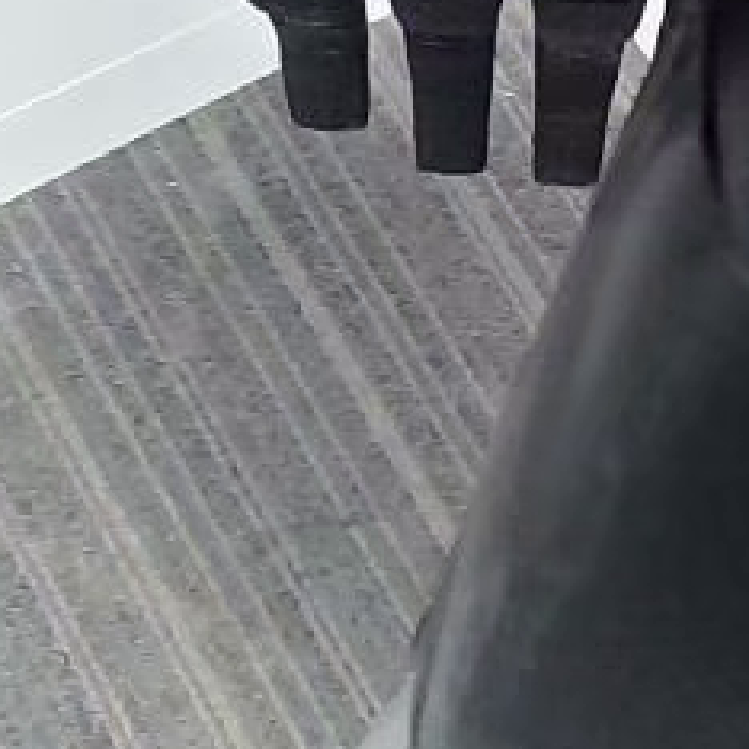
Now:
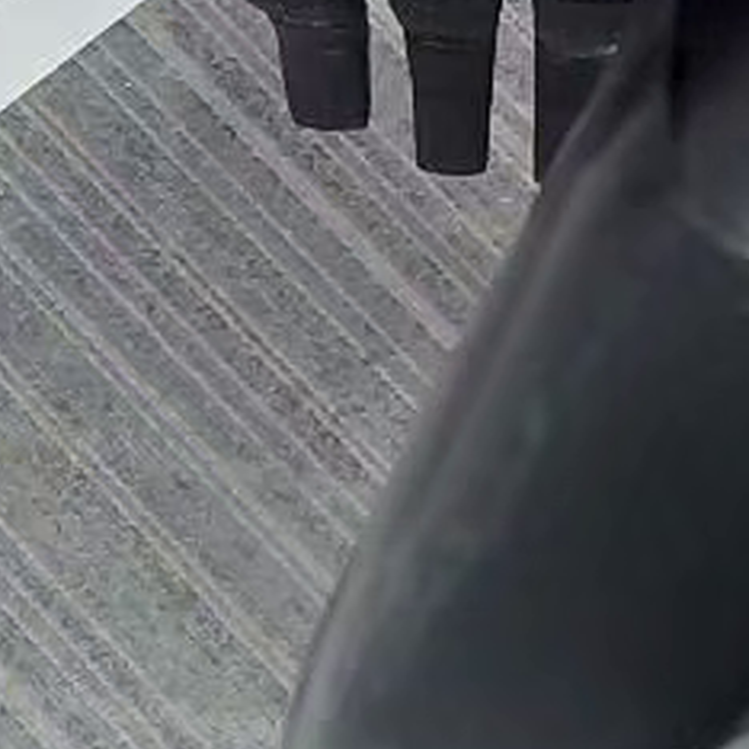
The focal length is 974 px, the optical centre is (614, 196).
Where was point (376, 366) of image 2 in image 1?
[353, 530]
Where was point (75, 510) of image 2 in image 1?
[8, 622]
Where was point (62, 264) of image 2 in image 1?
[60, 354]
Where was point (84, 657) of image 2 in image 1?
out of view
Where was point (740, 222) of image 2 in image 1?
moved
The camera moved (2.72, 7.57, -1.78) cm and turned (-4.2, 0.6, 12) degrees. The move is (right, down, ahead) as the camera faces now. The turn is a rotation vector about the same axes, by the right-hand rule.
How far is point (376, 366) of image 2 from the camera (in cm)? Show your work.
Match in image 1: (353, 530)
Lens distortion: small
Without the rotation = (353, 530) rotated by (4.2, -0.6, -12) degrees = (415, 500)
Disparity in y = 500 − 366 = 134 px
Pixels from centre = 500 − 196 = 304 px
Depth = (focal length × move down − pixels from centre × move ahead) ÷ disparity = (974 × 7.57 − 304 × (-1.78)) ÷ 134 = (7373.18 − (-541.12)) ÷ 134 = 7914.3 ÷ 134 = 59.1 cm
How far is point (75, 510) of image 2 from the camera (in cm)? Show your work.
Match in image 1: (8, 622)
Lens distortion: small
Without the rotation = (8, 622) rotated by (4.2, -0.6, -12) degrees = (106, 655)
Disparity in y = 655 − 510 = 145 px
Pixels from centre = 655 − 196 = 459 px
Depth = (focal length × move down − pixels from centre × move ahead) ÷ disparity = (974 × 7.57 − 459 × (-1.78)) ÷ 145 = (7373.18 − (-817.02)) ÷ 145 = 8190.2 ÷ 145 = 56.5 cm
